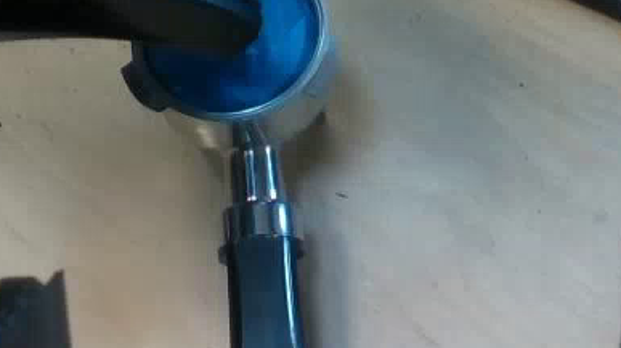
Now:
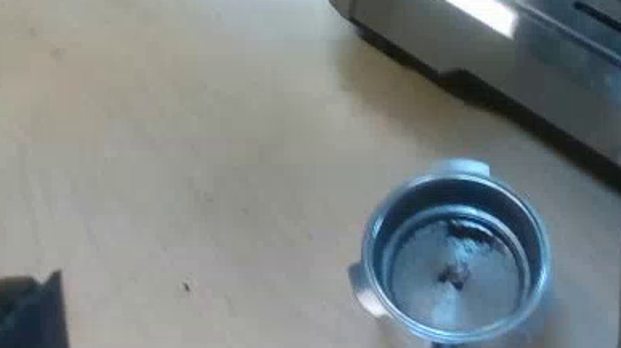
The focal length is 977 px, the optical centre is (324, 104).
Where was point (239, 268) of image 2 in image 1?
[54, 94]
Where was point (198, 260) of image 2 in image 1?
[7, 94]
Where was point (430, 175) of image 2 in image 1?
out of view
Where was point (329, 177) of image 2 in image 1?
out of view
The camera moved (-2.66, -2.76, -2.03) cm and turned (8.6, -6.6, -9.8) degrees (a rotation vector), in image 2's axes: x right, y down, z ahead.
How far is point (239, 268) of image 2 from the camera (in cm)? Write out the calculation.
Match in image 1: (54, 94)
Lens distortion: small
With the camera's turn undone = (54, 94) rotated by (-8.6, 6.6, 9.8) degrees = (163, 204)
Parallax in x = 163 - 239 = -76 px
Pixels from centre = 163 - 324 = -161 px
Depth = (focal length * move right - pixels from centre * move ahead) / parallax = (977 * (-2.66) - (-161) * (-2.03)) / (-76) = (-2598.82 - 326.83) / (-76) = -2925.65 / (-76) = 38.5 cm
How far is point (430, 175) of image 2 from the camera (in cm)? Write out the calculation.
Match in image 1: out of view, so can't triangulate
Estimated depth: about 32.6 cm
